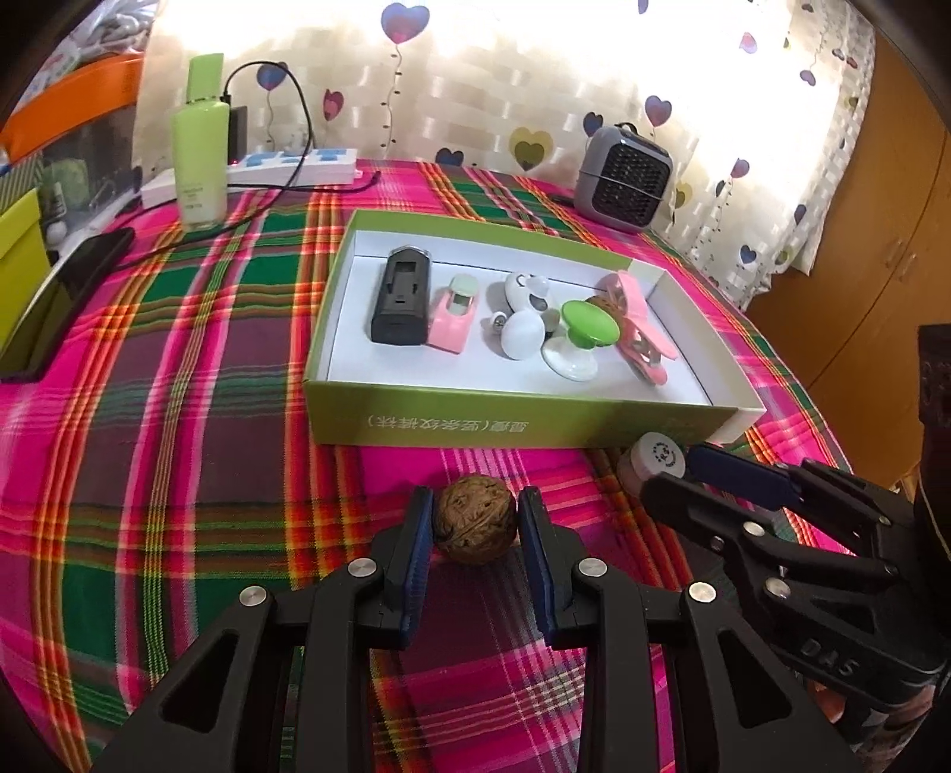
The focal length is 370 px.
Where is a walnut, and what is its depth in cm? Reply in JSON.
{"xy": [474, 527], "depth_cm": 10.6}
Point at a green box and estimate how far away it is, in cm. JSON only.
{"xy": [539, 409], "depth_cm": 13.2}
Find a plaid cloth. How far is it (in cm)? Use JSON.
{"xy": [166, 478], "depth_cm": 10.4}
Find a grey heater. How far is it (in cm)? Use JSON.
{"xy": [625, 173], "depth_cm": 35.0}
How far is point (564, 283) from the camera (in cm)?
25.8
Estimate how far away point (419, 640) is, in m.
0.098
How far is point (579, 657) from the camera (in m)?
0.103
